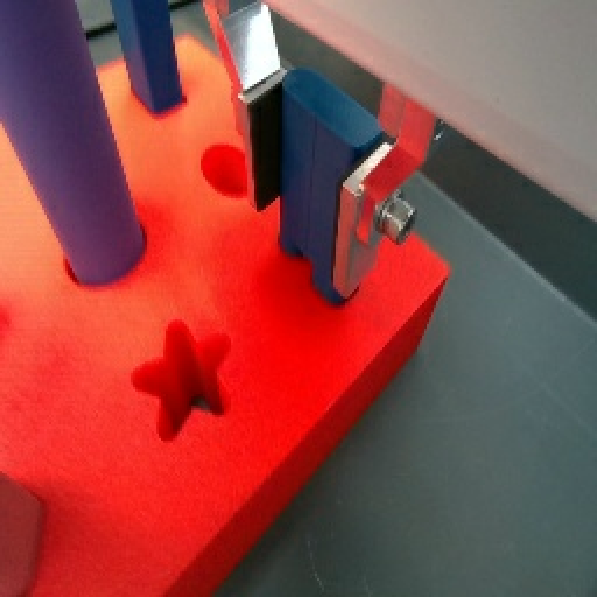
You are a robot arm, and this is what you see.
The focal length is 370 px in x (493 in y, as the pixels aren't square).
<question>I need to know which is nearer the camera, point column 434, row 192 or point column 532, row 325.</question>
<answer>Point column 532, row 325</answer>
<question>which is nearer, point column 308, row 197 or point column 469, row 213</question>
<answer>Point column 308, row 197</answer>
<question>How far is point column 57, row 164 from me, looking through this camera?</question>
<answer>About 12.0 cm</answer>
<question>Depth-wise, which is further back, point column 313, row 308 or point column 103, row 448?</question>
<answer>Point column 313, row 308</answer>
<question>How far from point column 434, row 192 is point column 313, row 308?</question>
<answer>About 16.3 cm</answer>
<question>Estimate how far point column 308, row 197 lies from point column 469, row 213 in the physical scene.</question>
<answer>About 16.4 cm</answer>
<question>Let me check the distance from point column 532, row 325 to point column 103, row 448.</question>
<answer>About 23.0 cm</answer>
